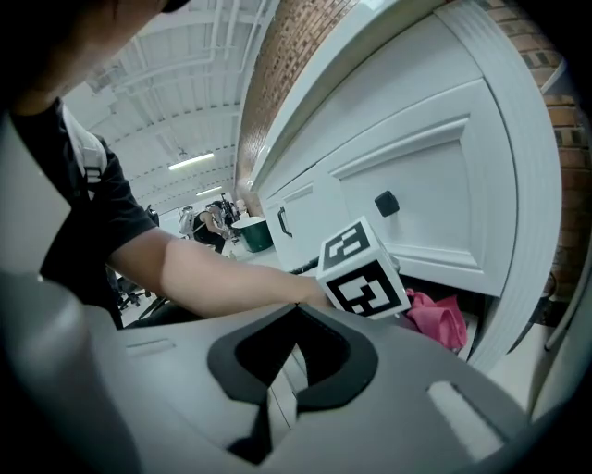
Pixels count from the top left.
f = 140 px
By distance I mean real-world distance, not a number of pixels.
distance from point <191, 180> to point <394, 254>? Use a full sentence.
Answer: The vector from point <191, 180> to point <394, 254> has a length of 6551 millimeters.
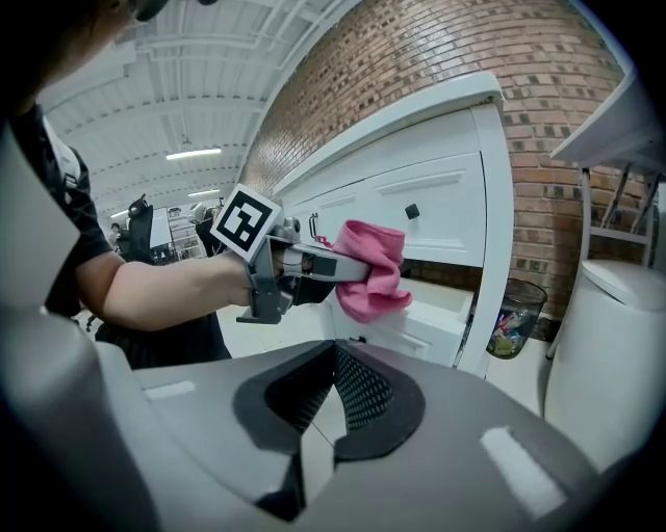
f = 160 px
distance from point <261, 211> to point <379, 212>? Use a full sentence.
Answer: The vector from point <261, 211> to point <379, 212> has a length of 341 millimeters.
